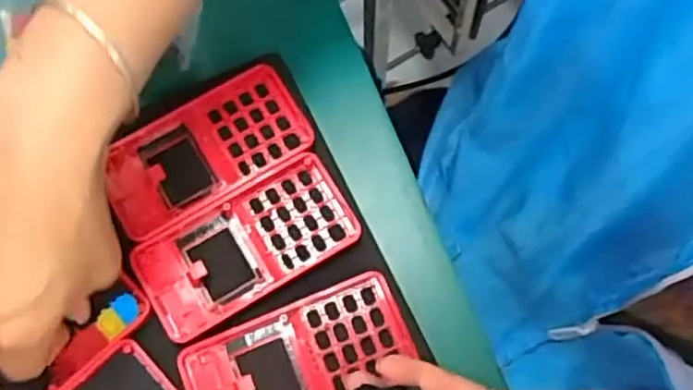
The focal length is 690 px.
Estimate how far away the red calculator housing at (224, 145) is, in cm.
40.9
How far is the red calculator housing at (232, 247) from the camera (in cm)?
39.2
